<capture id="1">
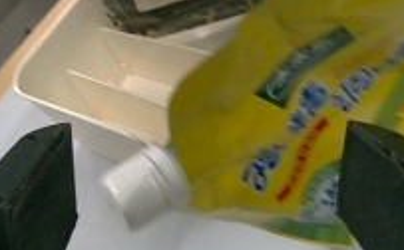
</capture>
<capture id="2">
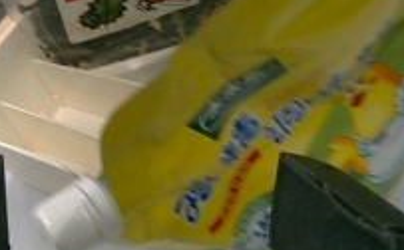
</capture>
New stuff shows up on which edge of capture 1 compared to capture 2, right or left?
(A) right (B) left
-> (B)
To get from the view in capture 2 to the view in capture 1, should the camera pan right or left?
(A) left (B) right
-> (A)
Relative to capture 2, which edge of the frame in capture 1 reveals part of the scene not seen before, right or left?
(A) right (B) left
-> (B)
